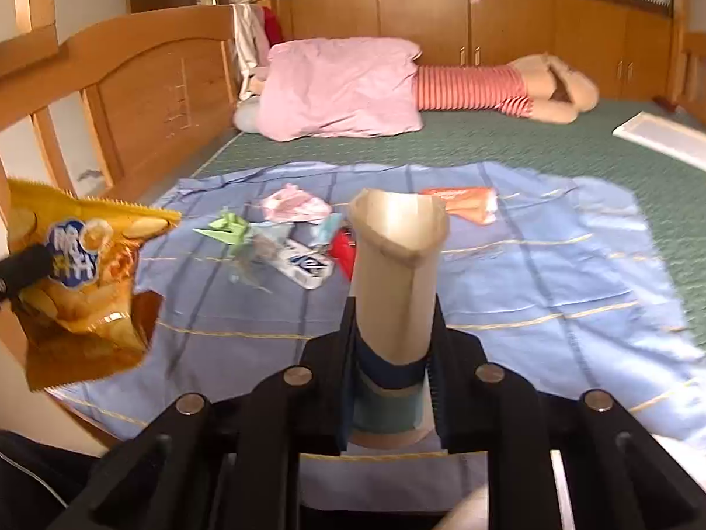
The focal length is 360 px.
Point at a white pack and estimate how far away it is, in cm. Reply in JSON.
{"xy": [306, 266], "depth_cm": 49.7}
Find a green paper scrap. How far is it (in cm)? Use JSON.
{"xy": [228, 227], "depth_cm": 56.3}
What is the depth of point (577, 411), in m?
0.064
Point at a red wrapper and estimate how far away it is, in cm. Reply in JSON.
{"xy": [344, 249], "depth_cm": 49.5}
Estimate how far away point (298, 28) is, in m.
1.376
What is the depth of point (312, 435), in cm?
6.2
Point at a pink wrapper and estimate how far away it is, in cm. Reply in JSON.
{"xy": [295, 202], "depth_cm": 56.6}
